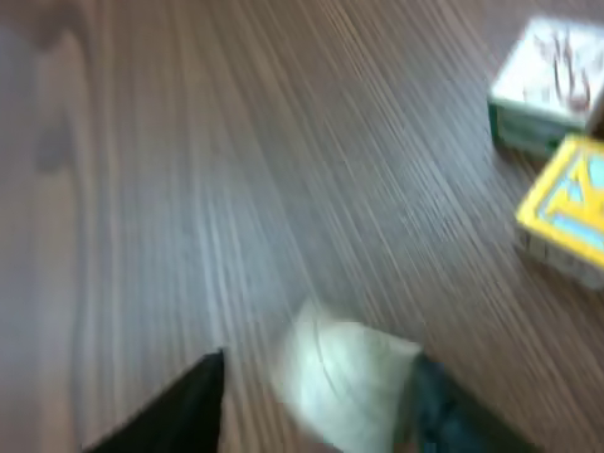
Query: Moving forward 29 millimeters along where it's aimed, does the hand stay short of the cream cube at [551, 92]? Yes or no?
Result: Yes
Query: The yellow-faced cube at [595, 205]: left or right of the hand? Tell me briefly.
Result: right
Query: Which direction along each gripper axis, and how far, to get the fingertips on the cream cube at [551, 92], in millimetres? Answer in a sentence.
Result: Go 69 millimeters right, 57 millimeters up and 54 millimeters forward.
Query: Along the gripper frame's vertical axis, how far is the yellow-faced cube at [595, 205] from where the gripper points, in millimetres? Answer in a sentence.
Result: Shift 31 millimeters up.
